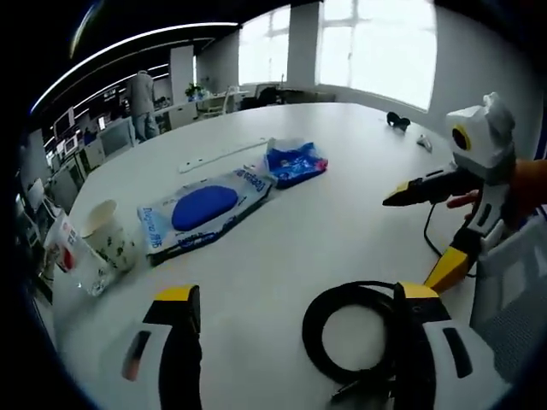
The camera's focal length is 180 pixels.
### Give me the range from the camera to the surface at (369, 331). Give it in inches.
Approximately 5.2 inches

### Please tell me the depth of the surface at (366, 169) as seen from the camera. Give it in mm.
Approximately 377 millimetres

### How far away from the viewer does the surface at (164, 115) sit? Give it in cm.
Approximately 219.9 centimetres

